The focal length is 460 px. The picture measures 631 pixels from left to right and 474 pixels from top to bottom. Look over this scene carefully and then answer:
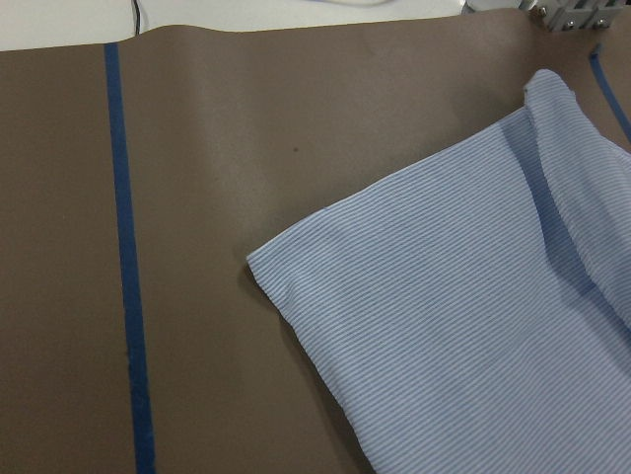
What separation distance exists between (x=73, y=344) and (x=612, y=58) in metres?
0.477

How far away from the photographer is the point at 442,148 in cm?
34.6

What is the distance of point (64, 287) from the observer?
0.271 metres

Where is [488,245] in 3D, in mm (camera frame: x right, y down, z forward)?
(118, 4, 314)

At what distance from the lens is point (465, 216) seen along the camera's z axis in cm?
32.1

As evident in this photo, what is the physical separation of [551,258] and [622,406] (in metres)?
0.100

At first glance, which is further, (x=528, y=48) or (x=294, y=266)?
(x=528, y=48)

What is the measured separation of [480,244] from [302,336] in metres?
0.137

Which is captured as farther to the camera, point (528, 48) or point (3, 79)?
point (528, 48)

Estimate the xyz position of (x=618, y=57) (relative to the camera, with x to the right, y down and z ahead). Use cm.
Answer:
(26.8, -16.1, 40.4)

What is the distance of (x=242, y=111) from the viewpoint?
0.336m

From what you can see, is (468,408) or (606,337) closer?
(468,408)

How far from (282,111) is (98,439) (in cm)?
24.2

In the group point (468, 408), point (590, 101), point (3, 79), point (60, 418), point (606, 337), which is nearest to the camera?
point (60, 418)

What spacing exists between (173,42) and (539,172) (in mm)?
294

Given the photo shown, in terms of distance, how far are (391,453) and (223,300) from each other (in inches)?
5.14

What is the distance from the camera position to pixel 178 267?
0.284 meters

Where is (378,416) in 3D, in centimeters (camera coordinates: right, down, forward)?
(3.5, 10.1, 26.2)

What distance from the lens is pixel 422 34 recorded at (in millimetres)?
387

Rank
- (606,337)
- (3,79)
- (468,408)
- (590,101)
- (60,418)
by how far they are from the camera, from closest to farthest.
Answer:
(60,418) < (468,408) < (606,337) < (3,79) < (590,101)

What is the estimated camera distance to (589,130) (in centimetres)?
33.9

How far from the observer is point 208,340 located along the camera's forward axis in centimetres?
26.9

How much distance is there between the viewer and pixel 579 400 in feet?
0.915
